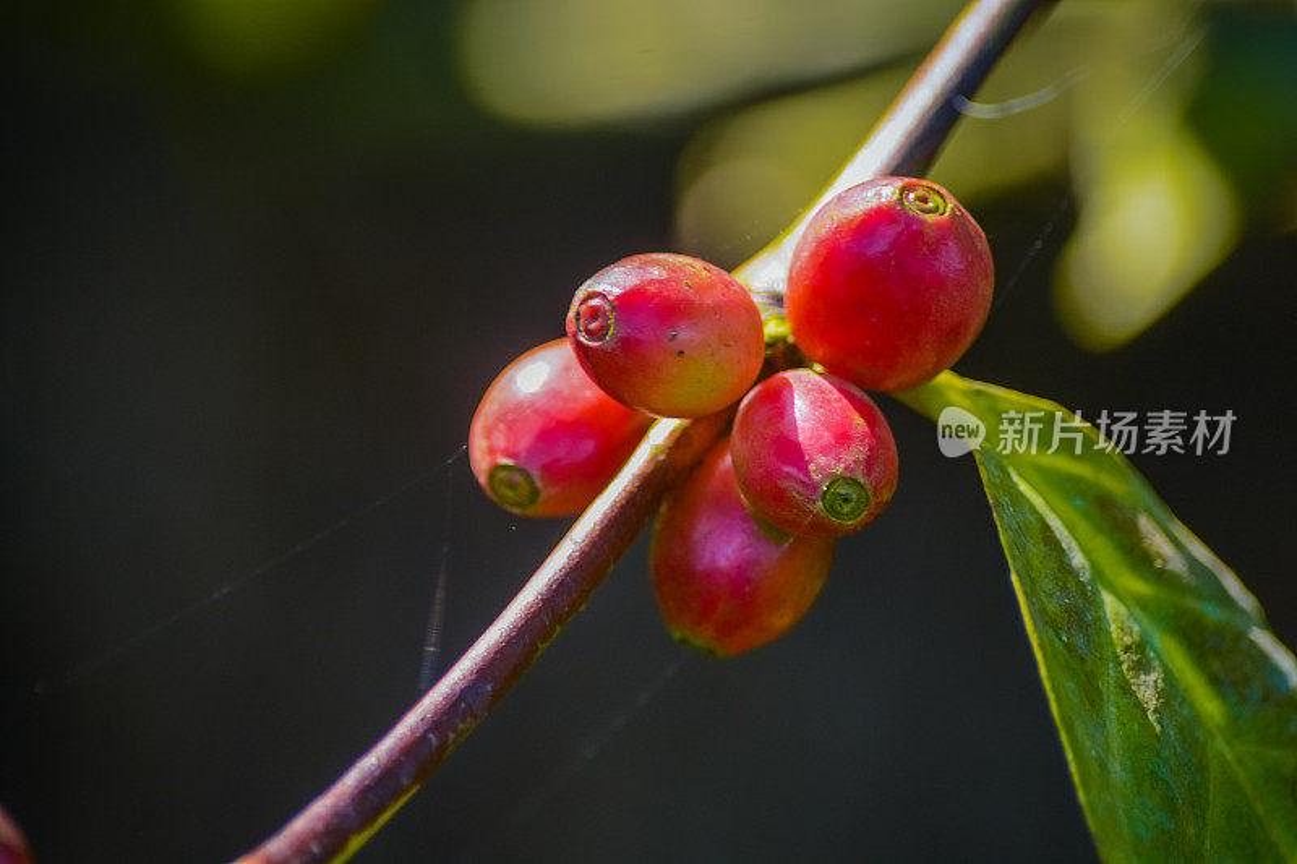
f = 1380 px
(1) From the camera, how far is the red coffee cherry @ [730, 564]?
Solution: Roughly 10.5 centimeters.
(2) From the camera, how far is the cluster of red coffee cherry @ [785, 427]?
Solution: Roughly 9.5 centimeters.
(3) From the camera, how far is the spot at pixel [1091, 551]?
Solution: Roughly 10.8 centimeters.
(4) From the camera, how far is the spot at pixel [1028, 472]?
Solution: Roughly 10.9 centimeters.
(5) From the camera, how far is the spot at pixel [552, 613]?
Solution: Roughly 8.6 centimeters.
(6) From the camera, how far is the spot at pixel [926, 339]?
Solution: Roughly 9.9 centimeters.
